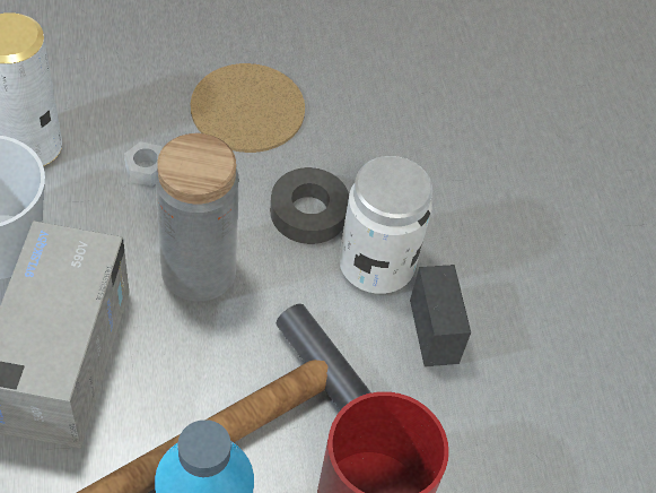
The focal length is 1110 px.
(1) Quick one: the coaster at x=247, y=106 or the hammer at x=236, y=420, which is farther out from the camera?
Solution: The coaster.
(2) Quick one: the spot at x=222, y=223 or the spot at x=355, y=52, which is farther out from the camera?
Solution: The spot at x=355, y=52.
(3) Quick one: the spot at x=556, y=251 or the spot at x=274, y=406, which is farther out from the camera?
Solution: The spot at x=556, y=251.
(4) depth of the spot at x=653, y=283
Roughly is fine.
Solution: 0.93m.
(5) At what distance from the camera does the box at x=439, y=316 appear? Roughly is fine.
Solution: 0.83m.
